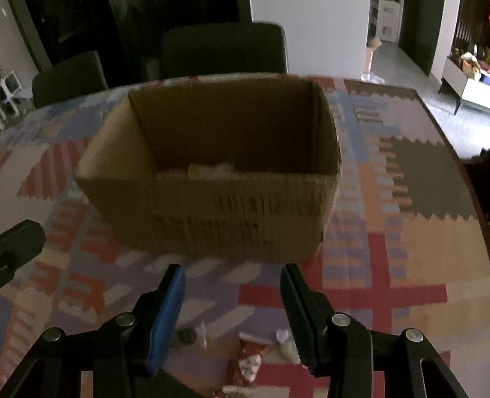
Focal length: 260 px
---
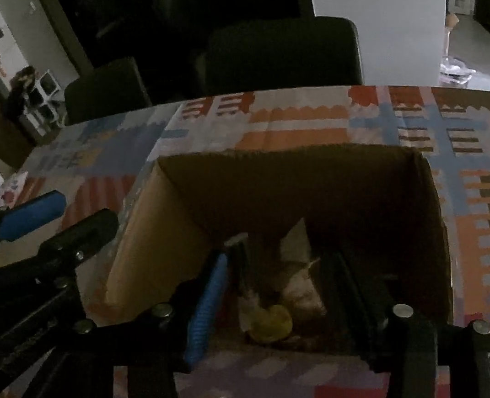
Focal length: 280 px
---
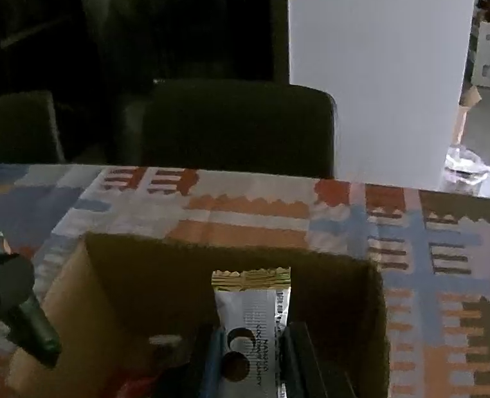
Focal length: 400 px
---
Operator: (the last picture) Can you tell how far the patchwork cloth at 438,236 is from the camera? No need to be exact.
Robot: 498 millimetres
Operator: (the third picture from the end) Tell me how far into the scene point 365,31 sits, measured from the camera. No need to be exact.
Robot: 1039 millimetres
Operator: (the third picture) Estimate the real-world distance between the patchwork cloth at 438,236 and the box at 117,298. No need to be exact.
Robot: 415 millimetres
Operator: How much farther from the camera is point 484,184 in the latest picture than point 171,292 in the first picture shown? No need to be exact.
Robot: 1749 millimetres
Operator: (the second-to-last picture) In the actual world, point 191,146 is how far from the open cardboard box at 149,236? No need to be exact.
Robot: 299 millimetres
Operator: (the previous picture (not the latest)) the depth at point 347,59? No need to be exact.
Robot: 490 millimetres
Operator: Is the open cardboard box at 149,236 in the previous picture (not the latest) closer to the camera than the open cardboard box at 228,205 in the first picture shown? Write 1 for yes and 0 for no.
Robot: 0
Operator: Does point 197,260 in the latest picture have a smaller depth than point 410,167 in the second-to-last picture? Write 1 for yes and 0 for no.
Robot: 0
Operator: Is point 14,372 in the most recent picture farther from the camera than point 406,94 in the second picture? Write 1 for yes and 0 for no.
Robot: 0
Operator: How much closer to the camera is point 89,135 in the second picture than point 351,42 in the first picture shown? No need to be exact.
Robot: 399 millimetres
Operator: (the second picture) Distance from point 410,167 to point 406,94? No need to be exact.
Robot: 336 millimetres
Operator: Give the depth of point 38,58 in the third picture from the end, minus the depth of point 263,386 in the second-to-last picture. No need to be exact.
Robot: 973 millimetres
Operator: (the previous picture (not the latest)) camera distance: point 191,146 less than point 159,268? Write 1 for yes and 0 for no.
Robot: 0
